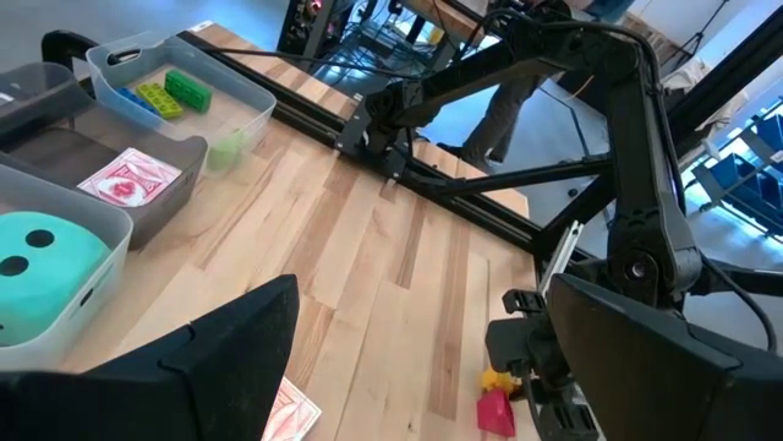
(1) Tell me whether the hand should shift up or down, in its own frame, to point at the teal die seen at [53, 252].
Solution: Down.
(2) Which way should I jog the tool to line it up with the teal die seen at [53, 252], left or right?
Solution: Left.
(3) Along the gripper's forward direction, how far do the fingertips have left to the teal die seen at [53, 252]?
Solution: Approximately 7.0 in.
